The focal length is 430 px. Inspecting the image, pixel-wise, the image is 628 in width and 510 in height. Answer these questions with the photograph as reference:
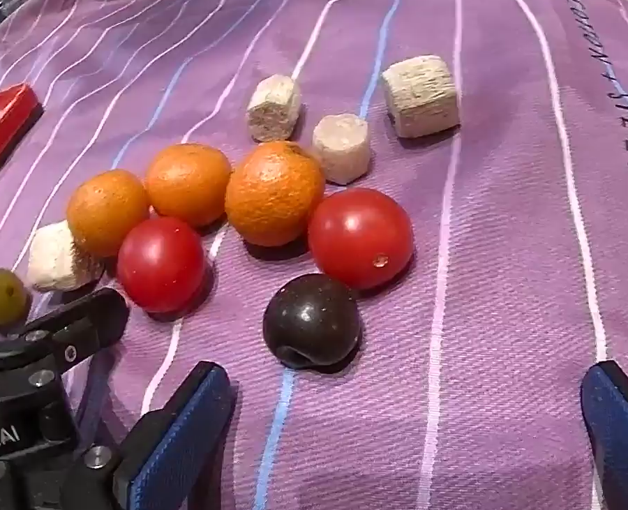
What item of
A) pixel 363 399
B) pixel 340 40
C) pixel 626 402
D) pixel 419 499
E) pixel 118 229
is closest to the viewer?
pixel 626 402

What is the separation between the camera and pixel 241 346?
0.133 meters

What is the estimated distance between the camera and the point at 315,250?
127 mm

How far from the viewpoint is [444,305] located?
123 millimetres

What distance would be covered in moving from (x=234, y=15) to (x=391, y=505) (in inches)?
13.54

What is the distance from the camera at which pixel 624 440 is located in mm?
69

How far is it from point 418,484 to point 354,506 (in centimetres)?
1.7

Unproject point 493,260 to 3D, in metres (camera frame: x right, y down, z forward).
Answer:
(0.056, 0.002, 0.127)

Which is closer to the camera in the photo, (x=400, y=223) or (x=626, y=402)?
(x=626, y=402)

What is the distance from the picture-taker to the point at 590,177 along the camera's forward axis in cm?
13.6

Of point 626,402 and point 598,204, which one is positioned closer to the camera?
point 626,402

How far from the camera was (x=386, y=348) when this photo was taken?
121mm

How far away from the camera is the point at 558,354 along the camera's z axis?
10.5cm

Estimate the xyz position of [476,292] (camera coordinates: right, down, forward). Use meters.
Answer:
(0.049, 0.012, 0.122)

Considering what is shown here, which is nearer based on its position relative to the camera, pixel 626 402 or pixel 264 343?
pixel 626 402

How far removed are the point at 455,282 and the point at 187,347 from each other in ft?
0.294

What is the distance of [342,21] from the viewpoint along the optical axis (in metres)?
0.243

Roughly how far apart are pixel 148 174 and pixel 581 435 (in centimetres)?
17.1

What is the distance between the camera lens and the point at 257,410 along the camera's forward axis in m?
0.119

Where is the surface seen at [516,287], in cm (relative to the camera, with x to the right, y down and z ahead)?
(6.1, 1.0, 12.0)

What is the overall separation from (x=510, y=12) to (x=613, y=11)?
9.1 cm

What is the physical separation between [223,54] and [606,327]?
0.847 feet

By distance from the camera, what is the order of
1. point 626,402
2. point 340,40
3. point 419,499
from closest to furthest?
point 626,402
point 419,499
point 340,40
